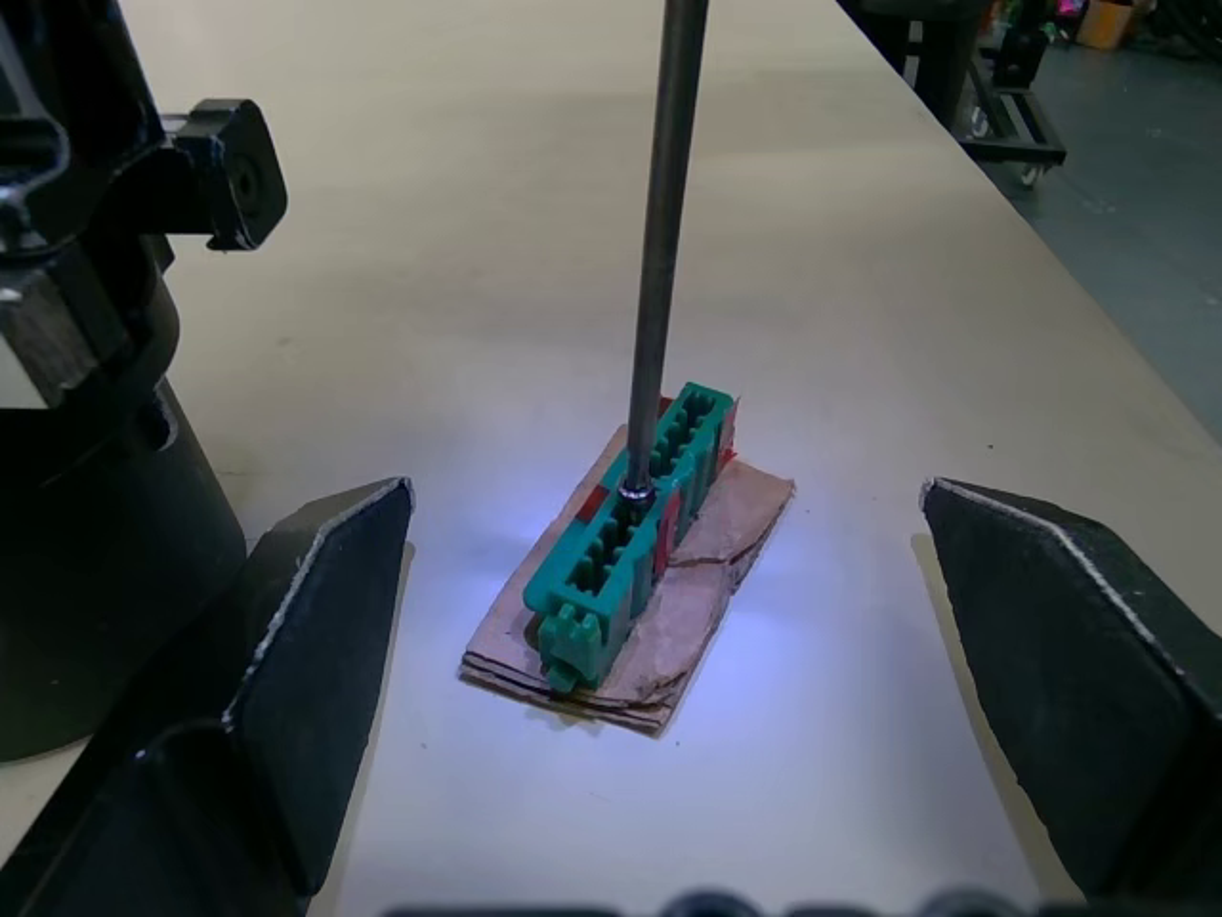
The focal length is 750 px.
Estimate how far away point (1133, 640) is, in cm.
6.2
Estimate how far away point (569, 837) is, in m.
0.082
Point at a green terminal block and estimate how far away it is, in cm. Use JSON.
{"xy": [613, 549], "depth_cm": 9.6}
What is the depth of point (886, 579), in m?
0.107
